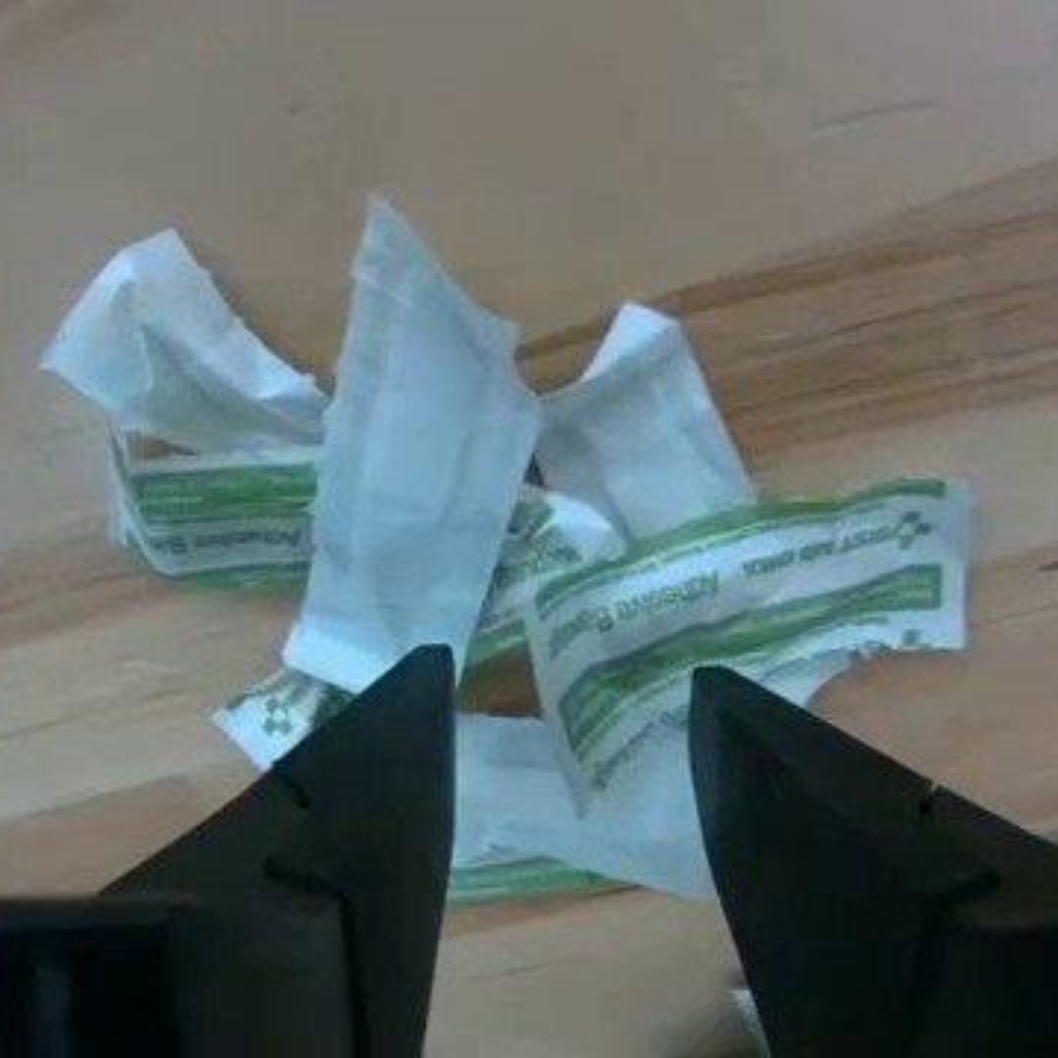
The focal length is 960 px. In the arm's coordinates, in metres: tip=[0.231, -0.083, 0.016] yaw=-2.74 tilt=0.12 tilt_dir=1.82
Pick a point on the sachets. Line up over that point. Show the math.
Sachets: at (745, 601)
Spot straight below the gripper: (571, 672)
Error right in the picture ≈ 0.021 m
Error up in the picture ≈ 0.008 m
Picture right, in the arm's axes = (cos(yaw), sin(yaw)) = (cos(-2.74), sin(-2.74)) = (-0.920, -0.391)
Picture up, in the arm's axes = (-sin(yaw), cos(yaw)) = (0.391, -0.920)
Move = error right · picture right + error up · picture up = 0.021 · (-0.920, -0.391) + 0.008 · (0.391, -0.920) = (-0.016, -0.016) m
Target = tip + move = (0.231, -0.083) + (-0.016, -0.016) = (0.215, -0.099) m
Length of the move = √((-0.016)² + (-0.016)²) = 0.023 m
Lined up before moving (within 0.02 m)? 0.023 ≥ 0.02, so no
